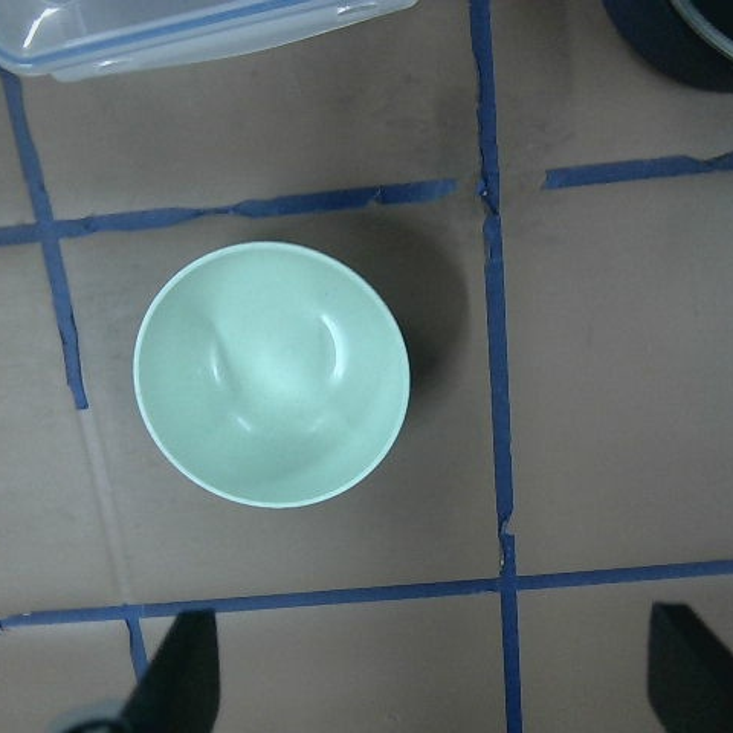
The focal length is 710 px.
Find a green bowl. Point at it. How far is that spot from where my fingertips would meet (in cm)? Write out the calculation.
Where the fingertips would meet: pixel (431, 627), depth ~ 16.0 cm
Green bowl: pixel (271, 358), depth ~ 39.3 cm
Forward = object depth - fingertip depth = 39.3 - 16.0 = 23.3 cm
Right of the fingertips ~ -7.3 cm
Down from the fingertips ~ -6.2 cm
Straight-line distance = sqrt(forward**2 + right**2 + down**2) = sqrt(23.3**2 + (-7.3)**2 + (-6.2)**2) = 25.2 cm
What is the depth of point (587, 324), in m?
0.39
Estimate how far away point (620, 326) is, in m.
0.39
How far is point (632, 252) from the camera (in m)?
0.38
